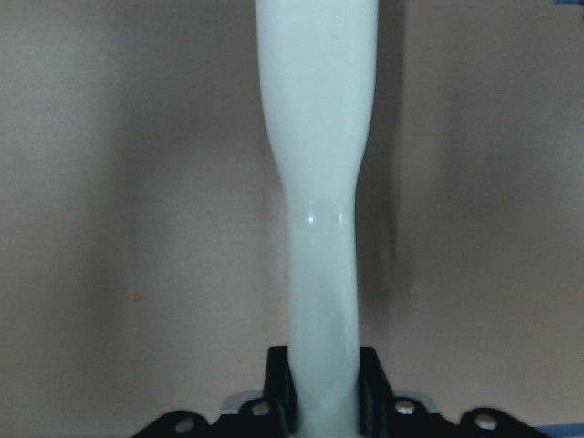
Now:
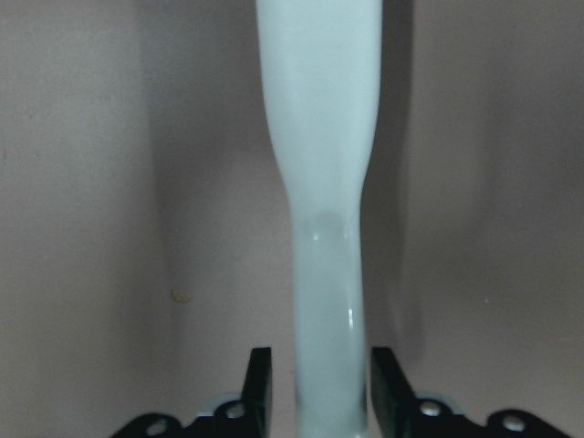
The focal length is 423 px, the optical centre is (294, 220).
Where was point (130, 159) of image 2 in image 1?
[80, 166]
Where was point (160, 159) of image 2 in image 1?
[109, 166]
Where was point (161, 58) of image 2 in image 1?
[108, 73]
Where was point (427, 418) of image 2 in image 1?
on the gripper
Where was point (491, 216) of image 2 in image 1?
[413, 216]
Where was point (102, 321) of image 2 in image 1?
[57, 320]
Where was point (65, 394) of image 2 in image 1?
[22, 391]
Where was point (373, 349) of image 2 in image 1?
moved
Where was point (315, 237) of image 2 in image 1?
moved
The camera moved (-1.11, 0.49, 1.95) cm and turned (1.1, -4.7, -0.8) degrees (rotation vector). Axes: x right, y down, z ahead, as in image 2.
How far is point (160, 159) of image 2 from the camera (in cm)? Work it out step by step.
Same point in image 1: (109, 166)
Lens distortion: small
Without the rotation = (109, 166) rotated by (-1.1, 4.7, 0.8) degrees = (150, 174)
Disparity in y = 174 - 159 = 15 px
Pixels from centre = 174 - 220 = -46 px
Depth = (focal length × move down - pixels from centre × move ahead) / disparity = (423 × 0.49 - (-46) × 1.95) / 15 = (207.27 - (-89.7)) / 15 = 296.97 / 15 = 19.8 cm
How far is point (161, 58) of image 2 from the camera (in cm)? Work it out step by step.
Same point in image 1: (108, 73)
Lens distortion: small
Without the rotation = (108, 73) rotated by (-1.1, 4.7, 0.8) degrees = (151, 84)
Disparity in y = 84 - 58 = 26 px
Pixels from centre = 84 - 220 = -136 px
Depth = (focal length × move down - pixels from centre × move ahead) / disparity = (423 × 0.49 - (-136) × 1.95) / 26 = (207.27 - (-265.2)) / 26 = 472.47 / 26 = 18.2 cm
